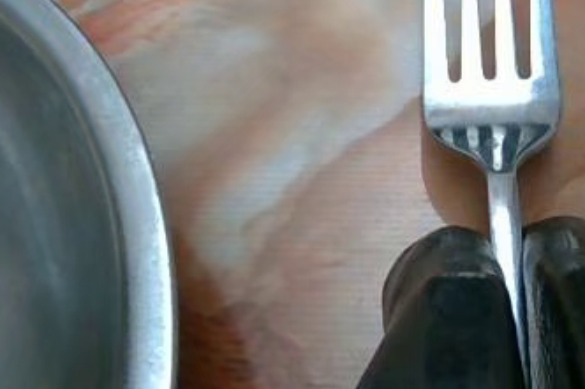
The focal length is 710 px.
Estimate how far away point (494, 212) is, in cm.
12.3
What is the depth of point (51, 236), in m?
0.105
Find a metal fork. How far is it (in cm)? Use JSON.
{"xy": [496, 120], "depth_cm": 12.9}
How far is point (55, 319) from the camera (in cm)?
10.2
